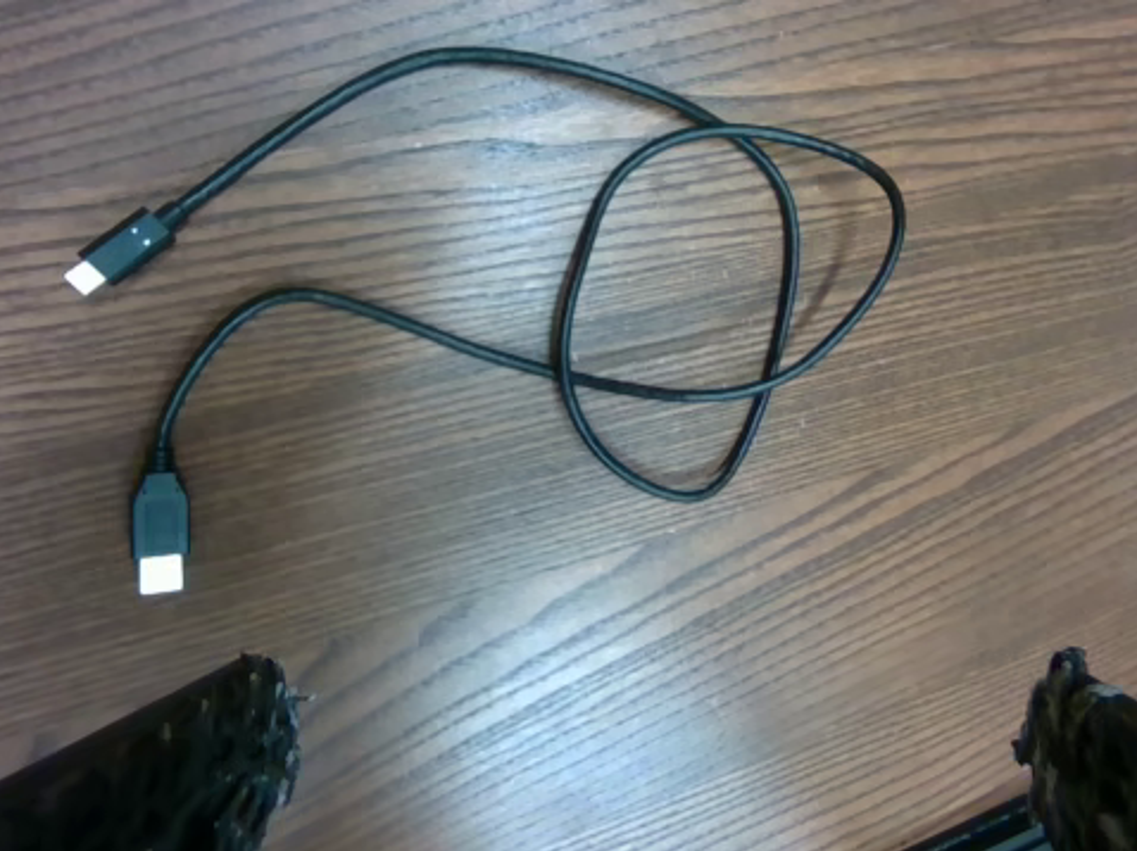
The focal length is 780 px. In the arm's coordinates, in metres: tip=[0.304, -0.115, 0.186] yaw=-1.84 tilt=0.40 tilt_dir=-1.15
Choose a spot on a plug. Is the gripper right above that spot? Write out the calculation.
Plug: pixel (160, 502)
Where the gripper would land: (498, 414)
Gap right in the picture ~ -0.107 m
Gap up in the picture ~ -0.020 m
Picture right, in the arm's axes = (cos(yaw), sin(yaw)) = (cos(-1.84), sin(-1.84)) = (-0.266, -0.964)
Picture up, in the arm's axes = (-sin(yaw), cos(yaw)) = (0.964, -0.266)
Move = gap right * picture right + gap up * picture up = -0.107 * (-0.266, -0.964) + (-0.020) * (0.964, -0.266) = (0.009, 0.108) m
New position = tip + move = (0.304, -0.115) + (0.009, 0.108) = (0.313, -0.007) m
Distance to move = sqrt(0.009**2 + 0.108**2) = 0.108 m
Lined up (within 0.02 m)? 0.108 >= 0.02, so no
